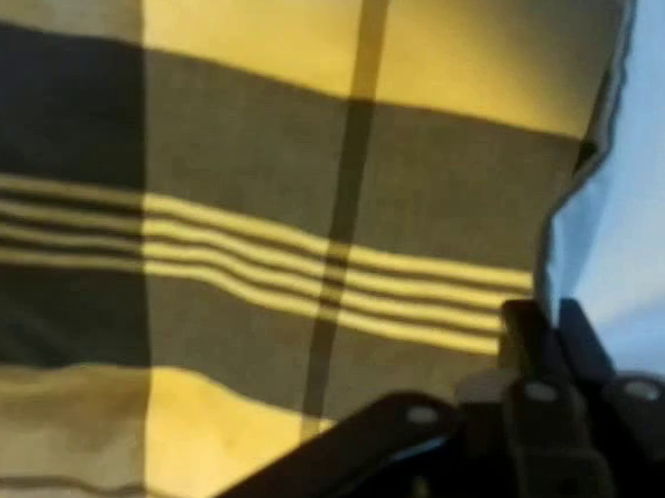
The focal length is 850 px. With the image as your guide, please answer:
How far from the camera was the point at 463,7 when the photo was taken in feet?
0.895

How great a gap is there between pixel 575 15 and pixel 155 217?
6.84 inches

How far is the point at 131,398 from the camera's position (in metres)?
0.398

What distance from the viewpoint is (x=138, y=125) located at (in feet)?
1.040

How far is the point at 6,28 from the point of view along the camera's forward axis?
0.983 ft

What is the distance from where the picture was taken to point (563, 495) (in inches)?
3.67

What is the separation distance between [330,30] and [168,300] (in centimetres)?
14.2

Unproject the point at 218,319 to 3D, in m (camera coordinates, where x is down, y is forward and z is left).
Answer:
(0.030, 0.365, 0.048)

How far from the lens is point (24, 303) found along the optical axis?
14.36 inches

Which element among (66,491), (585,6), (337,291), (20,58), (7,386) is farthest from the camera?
(66,491)

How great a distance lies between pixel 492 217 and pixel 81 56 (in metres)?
0.157

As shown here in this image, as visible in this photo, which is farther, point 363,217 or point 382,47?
point 363,217

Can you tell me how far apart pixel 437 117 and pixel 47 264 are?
0.172m

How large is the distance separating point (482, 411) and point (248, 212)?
0.212 metres

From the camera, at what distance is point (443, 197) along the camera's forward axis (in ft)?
1.020

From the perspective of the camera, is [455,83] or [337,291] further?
[337,291]

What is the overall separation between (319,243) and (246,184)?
36mm

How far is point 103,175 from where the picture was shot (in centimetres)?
32.9

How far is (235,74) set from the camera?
0.979 ft

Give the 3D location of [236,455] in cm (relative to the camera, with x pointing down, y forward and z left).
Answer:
(9.9, 40.6, 4.5)

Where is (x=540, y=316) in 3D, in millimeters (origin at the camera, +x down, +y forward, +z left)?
(12, 155, -39)

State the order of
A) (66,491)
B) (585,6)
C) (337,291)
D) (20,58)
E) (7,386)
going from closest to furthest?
(585,6), (20,58), (337,291), (7,386), (66,491)

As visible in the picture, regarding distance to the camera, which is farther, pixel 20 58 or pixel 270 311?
pixel 270 311
